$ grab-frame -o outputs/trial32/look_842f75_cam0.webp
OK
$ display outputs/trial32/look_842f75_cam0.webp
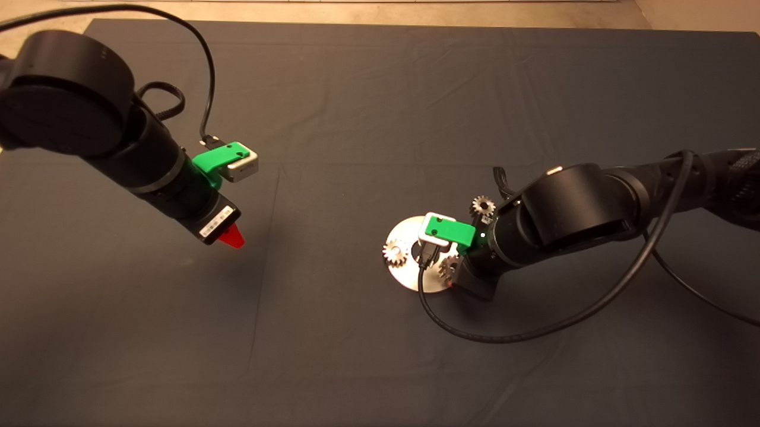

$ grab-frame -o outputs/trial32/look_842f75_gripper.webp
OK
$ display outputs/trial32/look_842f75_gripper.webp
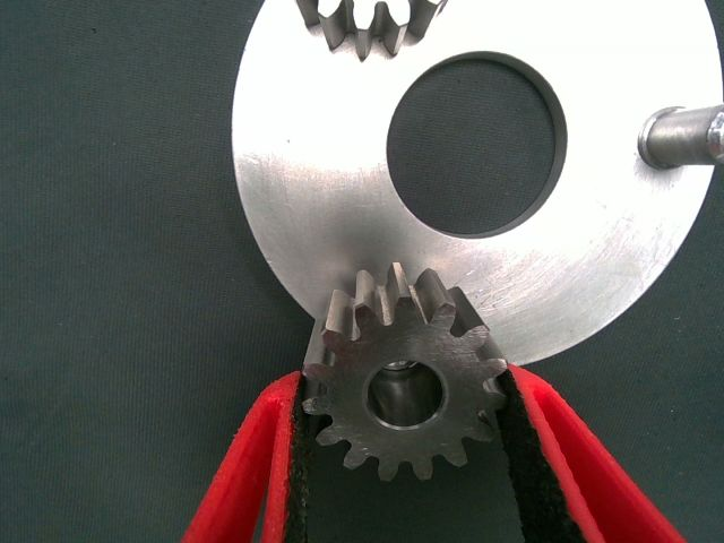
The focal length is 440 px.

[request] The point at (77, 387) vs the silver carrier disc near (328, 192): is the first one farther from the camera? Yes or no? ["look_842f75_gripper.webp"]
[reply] yes
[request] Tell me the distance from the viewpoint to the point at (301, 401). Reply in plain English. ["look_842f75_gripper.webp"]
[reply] Roughly 8.4 centimeters from the viewpoint.
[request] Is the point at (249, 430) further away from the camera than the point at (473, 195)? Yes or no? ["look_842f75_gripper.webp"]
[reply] no
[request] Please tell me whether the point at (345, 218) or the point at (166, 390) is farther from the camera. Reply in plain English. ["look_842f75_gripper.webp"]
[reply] It would be the point at (166, 390).
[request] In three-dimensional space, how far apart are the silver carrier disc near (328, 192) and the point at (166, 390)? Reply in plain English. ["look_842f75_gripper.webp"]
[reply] The distance is about 8.7 centimeters.
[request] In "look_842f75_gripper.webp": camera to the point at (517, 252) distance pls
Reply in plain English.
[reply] About 12.9 centimeters.
